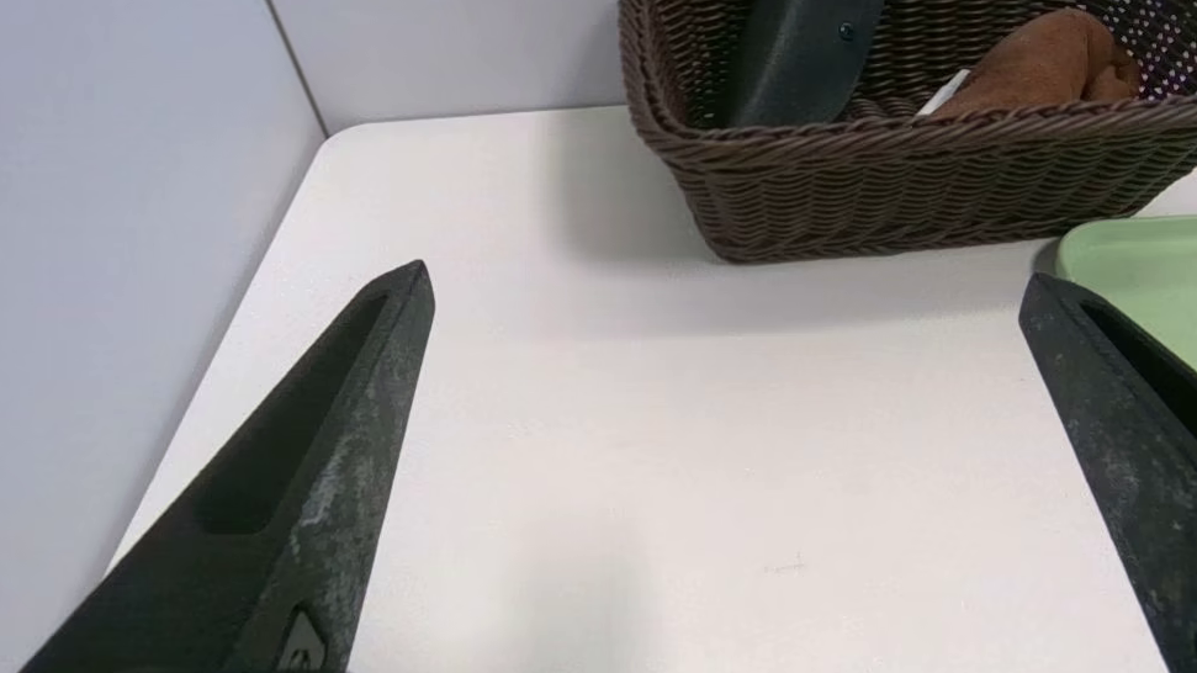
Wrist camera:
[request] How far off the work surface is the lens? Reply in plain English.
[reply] The camera is at 28.7 cm.
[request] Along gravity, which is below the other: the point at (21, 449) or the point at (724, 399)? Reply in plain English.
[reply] It's the point at (724, 399).
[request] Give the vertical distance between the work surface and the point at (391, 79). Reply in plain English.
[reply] It's 3.4 cm up.
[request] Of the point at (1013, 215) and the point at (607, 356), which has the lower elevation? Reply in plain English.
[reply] The point at (607, 356) is lower.
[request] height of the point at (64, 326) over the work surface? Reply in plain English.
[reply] It's 7.8 cm up.
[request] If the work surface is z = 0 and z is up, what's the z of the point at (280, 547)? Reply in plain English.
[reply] Its height is 22.6 cm.
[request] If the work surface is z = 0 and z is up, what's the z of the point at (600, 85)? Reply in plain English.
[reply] Its height is 1.7 cm.
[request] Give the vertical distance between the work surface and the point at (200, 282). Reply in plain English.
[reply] Its height is 2.6 cm.
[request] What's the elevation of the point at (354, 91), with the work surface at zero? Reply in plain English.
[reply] Its height is 2.6 cm.
